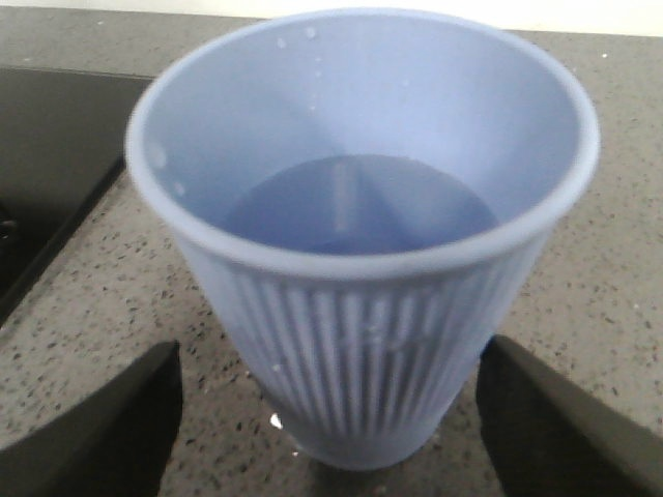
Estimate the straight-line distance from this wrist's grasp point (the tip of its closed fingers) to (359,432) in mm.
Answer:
14

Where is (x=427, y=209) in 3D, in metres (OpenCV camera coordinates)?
(0.023, -0.007, 0.129)

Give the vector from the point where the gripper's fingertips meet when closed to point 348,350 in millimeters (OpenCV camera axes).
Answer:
(2, -13, -33)

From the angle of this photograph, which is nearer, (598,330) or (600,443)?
(600,443)

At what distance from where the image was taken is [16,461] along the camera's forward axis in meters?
0.07

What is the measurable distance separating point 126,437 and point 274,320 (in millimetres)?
32

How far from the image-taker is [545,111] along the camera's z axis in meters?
0.10

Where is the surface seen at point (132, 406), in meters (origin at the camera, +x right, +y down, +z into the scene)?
(-0.034, 0.029, 0.086)

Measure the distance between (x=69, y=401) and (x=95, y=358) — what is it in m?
0.02

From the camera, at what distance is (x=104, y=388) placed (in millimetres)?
91

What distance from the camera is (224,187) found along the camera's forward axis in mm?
110

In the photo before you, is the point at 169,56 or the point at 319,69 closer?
the point at 319,69

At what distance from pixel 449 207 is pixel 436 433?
7.6cm

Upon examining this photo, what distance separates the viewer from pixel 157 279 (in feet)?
0.68

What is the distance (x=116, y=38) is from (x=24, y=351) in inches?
10.15

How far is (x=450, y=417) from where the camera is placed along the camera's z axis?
16.2 centimetres

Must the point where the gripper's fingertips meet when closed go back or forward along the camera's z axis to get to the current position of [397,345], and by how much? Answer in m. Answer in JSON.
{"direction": "back", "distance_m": 0.034}

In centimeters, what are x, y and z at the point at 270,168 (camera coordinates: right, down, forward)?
(-1.6, -1.7, 12.3)

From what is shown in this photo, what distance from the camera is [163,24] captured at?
1.235 ft

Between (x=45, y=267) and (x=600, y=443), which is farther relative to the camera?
(x=45, y=267)

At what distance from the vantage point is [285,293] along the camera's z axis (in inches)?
2.86

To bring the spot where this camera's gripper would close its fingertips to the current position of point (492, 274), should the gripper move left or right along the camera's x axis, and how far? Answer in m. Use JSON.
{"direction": "right", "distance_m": 0.022}

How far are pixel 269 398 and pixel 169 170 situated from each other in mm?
63

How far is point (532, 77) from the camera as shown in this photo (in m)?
0.10

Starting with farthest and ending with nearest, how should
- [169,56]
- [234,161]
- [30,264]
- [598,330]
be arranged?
[169,56] → [30,264] → [598,330] → [234,161]

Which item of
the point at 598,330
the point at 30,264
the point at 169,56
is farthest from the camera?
the point at 169,56

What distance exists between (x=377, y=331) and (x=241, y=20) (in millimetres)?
353
